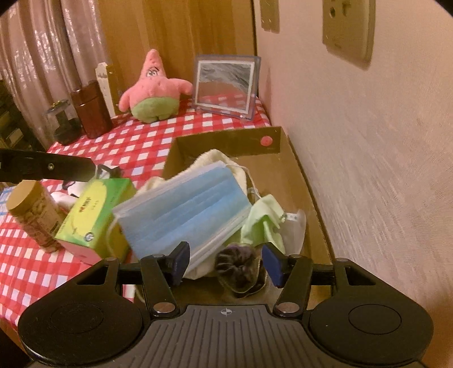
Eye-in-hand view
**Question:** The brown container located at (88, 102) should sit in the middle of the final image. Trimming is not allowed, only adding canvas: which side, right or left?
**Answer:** left

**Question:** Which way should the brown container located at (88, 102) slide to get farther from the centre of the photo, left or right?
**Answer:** left

